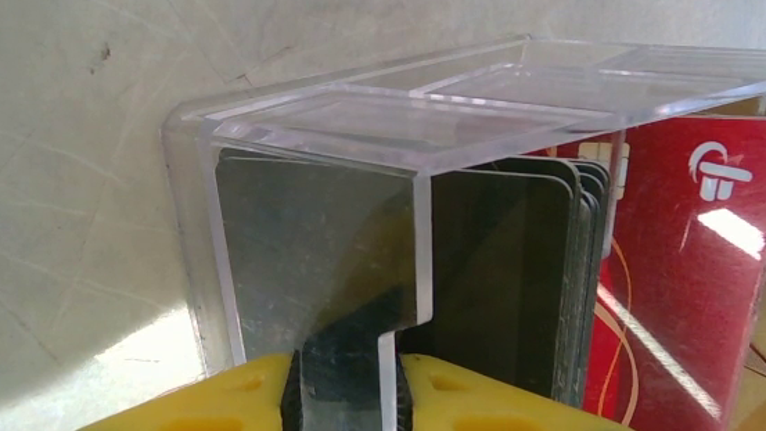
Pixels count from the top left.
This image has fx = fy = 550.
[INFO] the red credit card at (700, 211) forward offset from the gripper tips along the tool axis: 1.3 centimetres
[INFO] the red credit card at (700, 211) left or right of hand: right
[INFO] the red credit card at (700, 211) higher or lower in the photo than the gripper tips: higher
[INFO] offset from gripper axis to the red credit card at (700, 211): 6.1 centimetres right, 2.6 centimetres up
